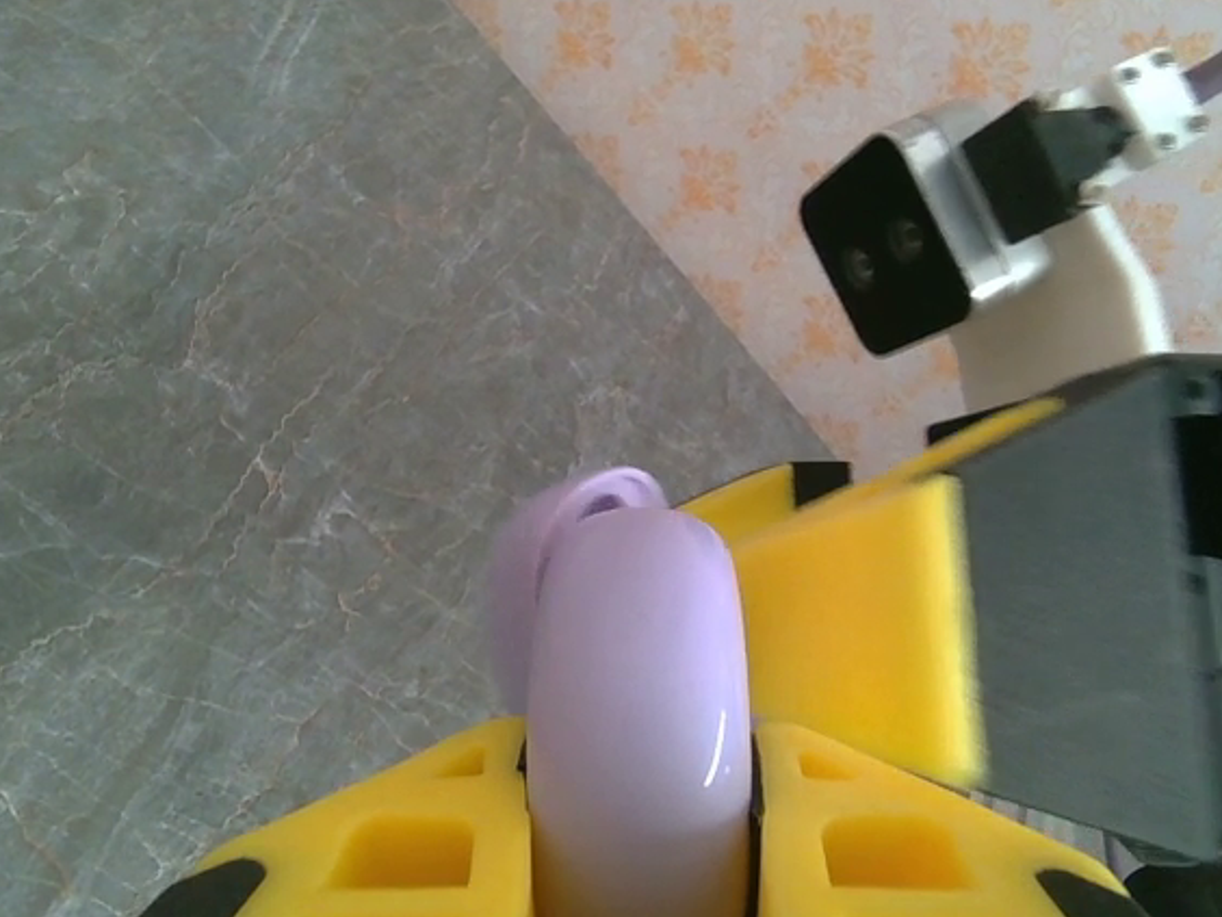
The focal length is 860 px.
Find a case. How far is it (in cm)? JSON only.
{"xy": [635, 714], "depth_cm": 6.8}
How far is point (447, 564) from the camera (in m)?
0.332
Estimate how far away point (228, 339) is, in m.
0.320
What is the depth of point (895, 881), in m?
0.071
